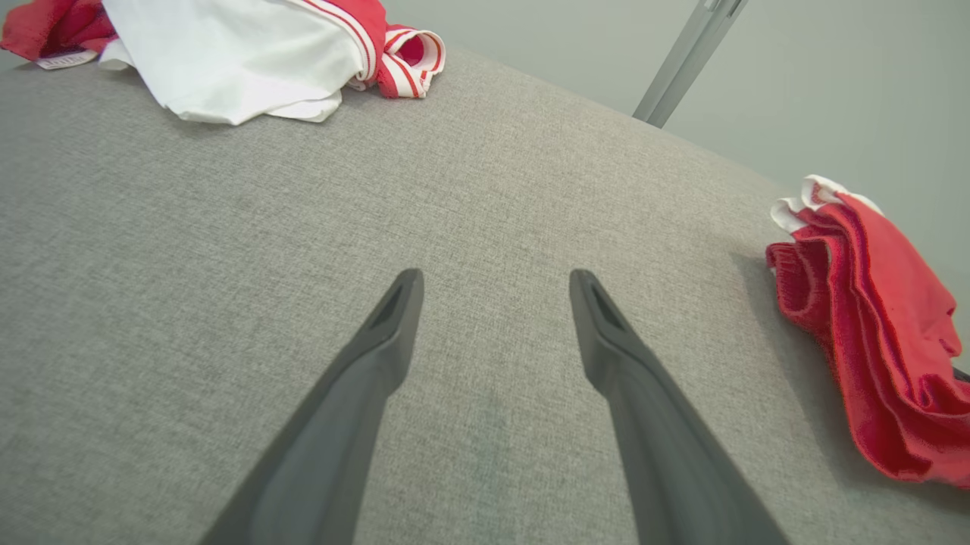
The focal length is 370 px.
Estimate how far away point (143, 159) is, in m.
0.17
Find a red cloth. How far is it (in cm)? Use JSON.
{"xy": [864, 296], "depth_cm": 16.1}
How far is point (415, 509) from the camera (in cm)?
11.8
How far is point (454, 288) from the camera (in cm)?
16.8
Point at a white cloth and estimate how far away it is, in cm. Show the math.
Pixel: (237, 59)
Edges: (100, 62), (362, 62)
Size in pixels = 362 - 100 = 262 px
Actual size ≈ 14.5 cm
Distance = focal length * actual size / size in pixels = 370 * 14.5 / 262 = 20.5 cm
